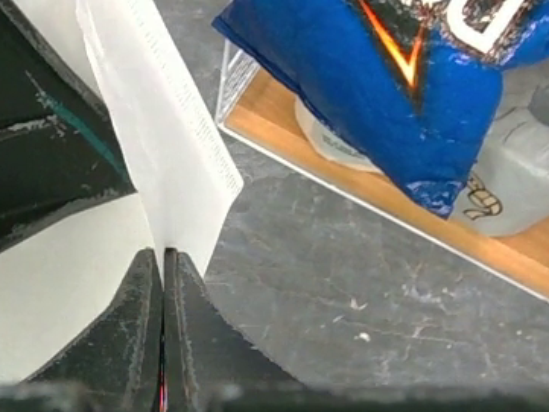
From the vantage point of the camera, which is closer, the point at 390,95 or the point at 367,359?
the point at 390,95

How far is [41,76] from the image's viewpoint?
136 millimetres

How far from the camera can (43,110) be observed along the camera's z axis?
0.138 meters

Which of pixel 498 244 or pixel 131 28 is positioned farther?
pixel 498 244

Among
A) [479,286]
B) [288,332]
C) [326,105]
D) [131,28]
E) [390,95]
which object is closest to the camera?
[131,28]

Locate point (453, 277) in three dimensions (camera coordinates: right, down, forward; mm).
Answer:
(137, 56, 541)

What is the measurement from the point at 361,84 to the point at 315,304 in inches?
8.99

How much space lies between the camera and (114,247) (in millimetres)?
166

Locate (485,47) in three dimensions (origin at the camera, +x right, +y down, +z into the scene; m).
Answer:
(0.093, -0.071, 0.309)

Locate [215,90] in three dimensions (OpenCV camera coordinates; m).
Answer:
(-0.053, -0.102, 0.574)

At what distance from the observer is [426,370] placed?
0.512 m

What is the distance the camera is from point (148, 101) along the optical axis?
153 millimetres

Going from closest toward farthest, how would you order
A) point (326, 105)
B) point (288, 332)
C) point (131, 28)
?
point (131, 28), point (326, 105), point (288, 332)

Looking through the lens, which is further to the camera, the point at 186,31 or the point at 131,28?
the point at 186,31

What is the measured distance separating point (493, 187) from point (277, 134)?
172 mm

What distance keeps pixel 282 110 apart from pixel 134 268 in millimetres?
445

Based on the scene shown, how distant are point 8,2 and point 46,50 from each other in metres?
0.015

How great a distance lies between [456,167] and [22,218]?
249mm

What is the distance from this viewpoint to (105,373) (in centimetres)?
8.0

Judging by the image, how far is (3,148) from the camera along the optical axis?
0.132 metres

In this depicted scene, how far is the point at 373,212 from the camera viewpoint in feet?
1.811

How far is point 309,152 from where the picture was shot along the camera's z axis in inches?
21.71

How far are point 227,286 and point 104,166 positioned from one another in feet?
1.197
